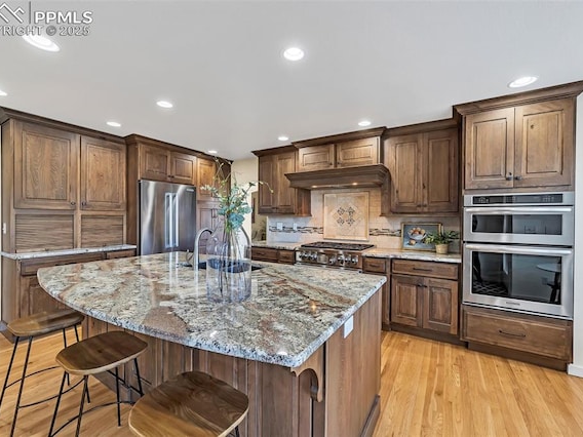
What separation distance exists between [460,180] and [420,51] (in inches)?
67.2

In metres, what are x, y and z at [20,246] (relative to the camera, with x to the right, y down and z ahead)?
(-2.95, 0.31, 3.06)

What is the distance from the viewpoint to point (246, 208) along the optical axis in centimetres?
147

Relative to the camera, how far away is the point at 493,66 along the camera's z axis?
2.00m

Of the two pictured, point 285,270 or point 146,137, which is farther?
point 146,137

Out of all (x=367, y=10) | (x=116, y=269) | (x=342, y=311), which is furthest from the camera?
(x=116, y=269)

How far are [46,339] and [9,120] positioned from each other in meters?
2.34

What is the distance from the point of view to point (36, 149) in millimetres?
3122

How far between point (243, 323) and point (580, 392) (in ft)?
8.99

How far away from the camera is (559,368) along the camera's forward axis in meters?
2.40

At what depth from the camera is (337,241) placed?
4142 millimetres

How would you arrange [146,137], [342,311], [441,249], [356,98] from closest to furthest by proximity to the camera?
[342,311] → [356,98] → [441,249] → [146,137]

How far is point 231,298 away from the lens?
1379 mm

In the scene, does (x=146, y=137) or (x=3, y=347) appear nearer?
(x=3, y=347)

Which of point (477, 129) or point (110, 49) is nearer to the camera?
point (110, 49)

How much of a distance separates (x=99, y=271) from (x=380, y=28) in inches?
96.7

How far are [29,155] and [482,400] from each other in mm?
4793

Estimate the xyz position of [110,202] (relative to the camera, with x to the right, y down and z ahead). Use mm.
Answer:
(-2443, -213, 3800)

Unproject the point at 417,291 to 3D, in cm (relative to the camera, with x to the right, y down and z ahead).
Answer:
(136, 79, 303)

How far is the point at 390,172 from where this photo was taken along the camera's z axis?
352 centimetres

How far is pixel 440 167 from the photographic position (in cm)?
320

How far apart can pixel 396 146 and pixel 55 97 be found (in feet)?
11.7

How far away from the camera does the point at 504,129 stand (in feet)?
8.45
